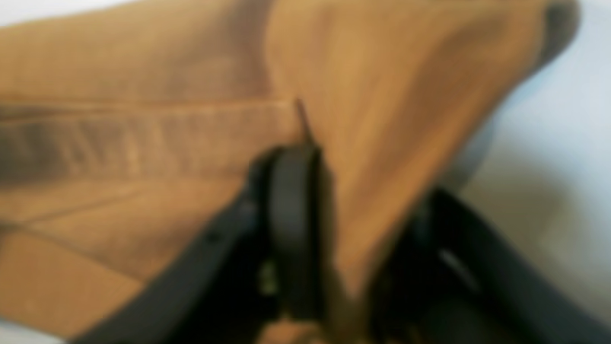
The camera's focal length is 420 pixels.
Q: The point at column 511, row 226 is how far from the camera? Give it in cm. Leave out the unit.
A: 11.2
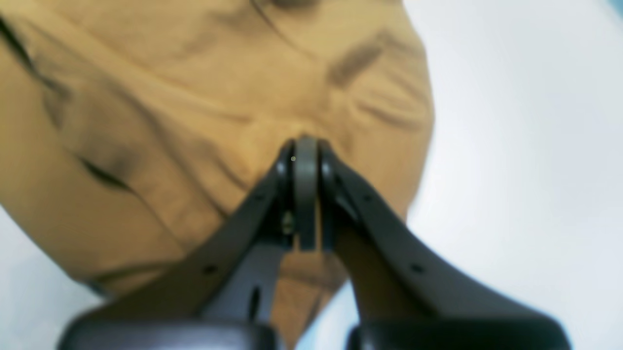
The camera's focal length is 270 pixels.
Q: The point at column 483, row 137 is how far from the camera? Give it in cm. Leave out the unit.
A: 22.5
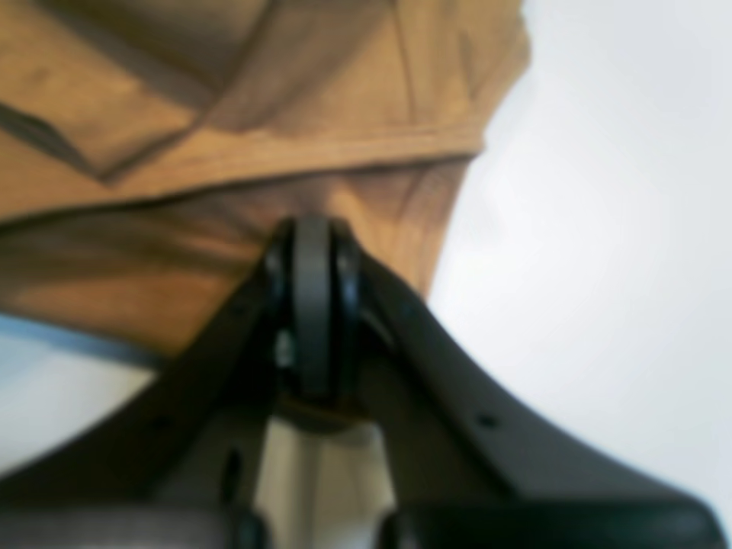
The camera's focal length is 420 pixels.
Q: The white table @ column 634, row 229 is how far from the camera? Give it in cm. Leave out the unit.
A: 16.6
